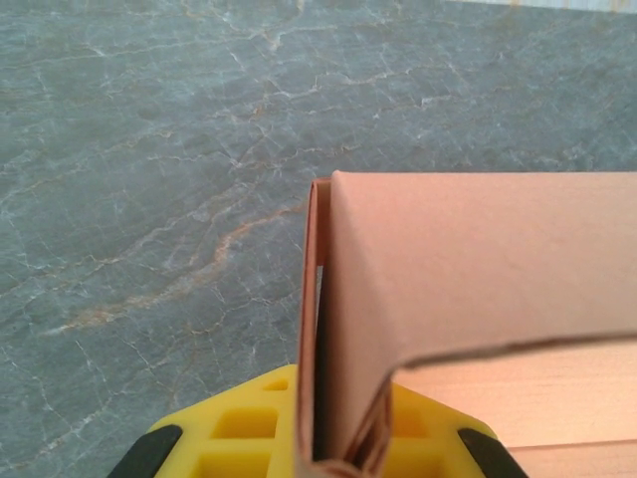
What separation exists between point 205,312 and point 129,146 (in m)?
0.127

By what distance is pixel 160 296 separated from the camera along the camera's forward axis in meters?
0.218

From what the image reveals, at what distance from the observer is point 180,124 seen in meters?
0.277

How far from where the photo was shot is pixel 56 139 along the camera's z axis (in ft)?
0.829

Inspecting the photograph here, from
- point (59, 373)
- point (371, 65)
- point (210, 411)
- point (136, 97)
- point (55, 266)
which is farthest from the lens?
point (371, 65)

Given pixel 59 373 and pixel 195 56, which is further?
pixel 195 56

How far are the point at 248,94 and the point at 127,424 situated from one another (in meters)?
0.236

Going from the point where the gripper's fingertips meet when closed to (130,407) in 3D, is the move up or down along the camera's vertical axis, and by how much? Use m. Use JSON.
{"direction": "down", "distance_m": 0.048}

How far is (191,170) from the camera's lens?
10.26 inches

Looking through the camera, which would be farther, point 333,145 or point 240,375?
point 333,145

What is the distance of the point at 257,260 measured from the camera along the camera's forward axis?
239 millimetres

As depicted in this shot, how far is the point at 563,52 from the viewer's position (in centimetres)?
41.6

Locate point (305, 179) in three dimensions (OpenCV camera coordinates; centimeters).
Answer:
(-0.6, -4.2, 27.4)

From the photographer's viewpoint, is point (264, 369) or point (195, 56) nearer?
point (264, 369)

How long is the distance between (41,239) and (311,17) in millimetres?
294

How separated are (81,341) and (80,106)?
16.5cm

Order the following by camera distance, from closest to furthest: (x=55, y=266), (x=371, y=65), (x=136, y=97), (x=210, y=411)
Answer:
(x=210, y=411), (x=55, y=266), (x=136, y=97), (x=371, y=65)

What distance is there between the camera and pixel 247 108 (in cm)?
29.6

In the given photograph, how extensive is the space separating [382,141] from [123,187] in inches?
7.42

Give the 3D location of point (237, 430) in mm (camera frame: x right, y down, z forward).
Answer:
(-14, 35, 72)

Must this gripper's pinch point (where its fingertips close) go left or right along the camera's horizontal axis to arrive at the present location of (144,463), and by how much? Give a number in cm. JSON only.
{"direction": "left", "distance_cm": 2.5}

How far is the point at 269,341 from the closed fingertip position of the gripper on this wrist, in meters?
0.129

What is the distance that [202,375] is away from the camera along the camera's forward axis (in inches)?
8.00

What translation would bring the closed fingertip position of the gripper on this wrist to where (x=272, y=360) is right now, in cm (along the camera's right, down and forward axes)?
(-2.4, 3.1, 12.0)

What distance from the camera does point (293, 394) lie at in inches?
2.91

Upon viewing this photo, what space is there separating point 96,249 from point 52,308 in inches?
1.50

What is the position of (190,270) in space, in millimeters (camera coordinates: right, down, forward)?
(-72, 18, 229)
